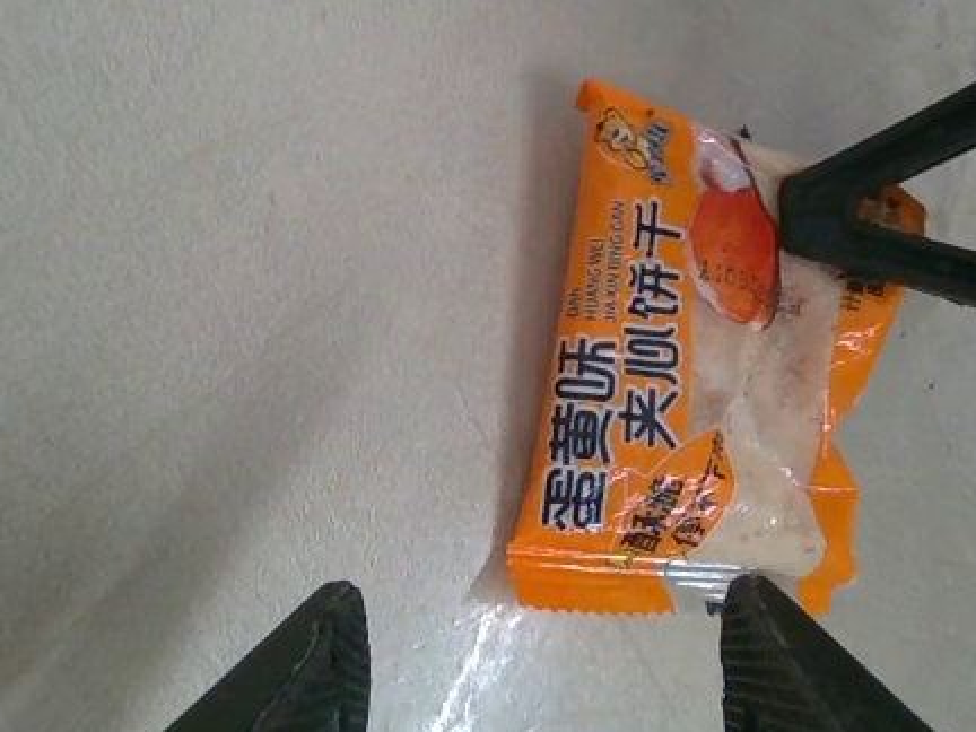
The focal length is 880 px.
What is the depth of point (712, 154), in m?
0.18
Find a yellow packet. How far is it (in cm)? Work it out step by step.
Location: (710, 362)
Edges: (676, 603), (747, 143)
Apparent size = sqrt((747 - 676)**2 + (603 - 143)**2) = 465 px
Physical size ~ 9.4 cm
Depth = focal length * physical size / apparent size = 880 * 9.4 / 465 = 17.8 cm
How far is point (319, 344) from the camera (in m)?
0.15
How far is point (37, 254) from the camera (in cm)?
12.5
